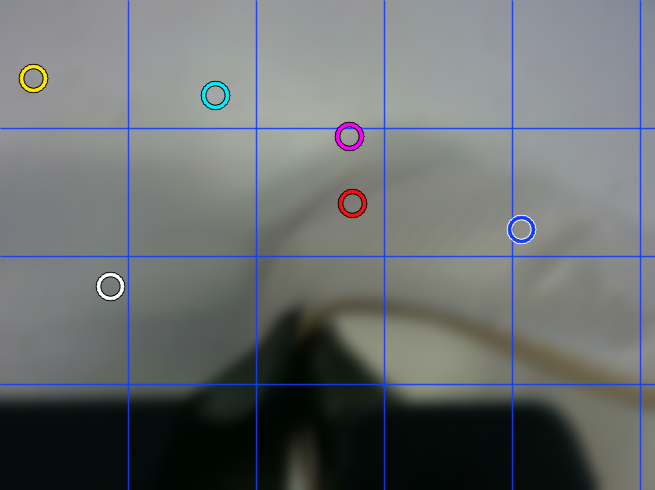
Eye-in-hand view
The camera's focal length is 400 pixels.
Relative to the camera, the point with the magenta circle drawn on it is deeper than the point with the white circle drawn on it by 1 in.
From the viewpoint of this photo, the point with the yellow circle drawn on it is 5 in away.
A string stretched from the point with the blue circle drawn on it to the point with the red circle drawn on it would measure 3 in.
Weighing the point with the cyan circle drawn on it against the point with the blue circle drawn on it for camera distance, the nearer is the point with the cyan circle drawn on it.
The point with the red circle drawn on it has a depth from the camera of 7 in.
